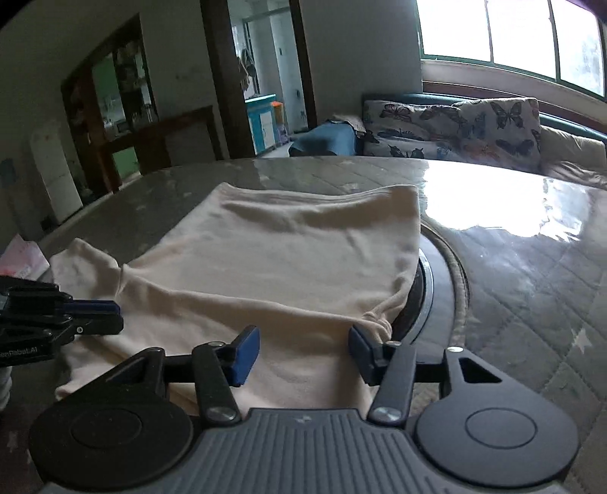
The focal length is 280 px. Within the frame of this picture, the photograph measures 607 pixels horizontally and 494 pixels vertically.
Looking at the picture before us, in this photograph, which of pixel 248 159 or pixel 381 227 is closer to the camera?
pixel 381 227

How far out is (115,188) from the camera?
6.747ft

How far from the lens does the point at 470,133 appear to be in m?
1.275

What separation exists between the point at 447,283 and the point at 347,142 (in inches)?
50.62

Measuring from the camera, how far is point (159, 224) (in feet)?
1.217

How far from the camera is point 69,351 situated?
17.1 cm

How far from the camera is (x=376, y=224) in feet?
0.918

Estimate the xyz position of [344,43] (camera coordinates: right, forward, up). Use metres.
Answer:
(0.272, 1.450, 1.492)

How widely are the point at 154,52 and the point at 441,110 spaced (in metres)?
2.553

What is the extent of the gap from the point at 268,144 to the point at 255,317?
3.352 m

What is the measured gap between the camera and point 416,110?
1.374 m

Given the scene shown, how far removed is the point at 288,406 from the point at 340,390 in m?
0.030

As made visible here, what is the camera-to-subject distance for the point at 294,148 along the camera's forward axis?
1.200 metres

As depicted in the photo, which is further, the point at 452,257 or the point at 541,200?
the point at 541,200

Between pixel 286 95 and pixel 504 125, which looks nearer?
pixel 504 125

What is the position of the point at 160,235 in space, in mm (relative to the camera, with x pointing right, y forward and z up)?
(-192, 342, 40)

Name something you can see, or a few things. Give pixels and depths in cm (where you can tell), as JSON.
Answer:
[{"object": "metal turntable ring", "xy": [452, 266]}, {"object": "garment", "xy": [288, 258], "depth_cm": 25.8}, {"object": "pink packet", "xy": [19, 258]}]

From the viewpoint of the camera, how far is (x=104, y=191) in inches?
128.60
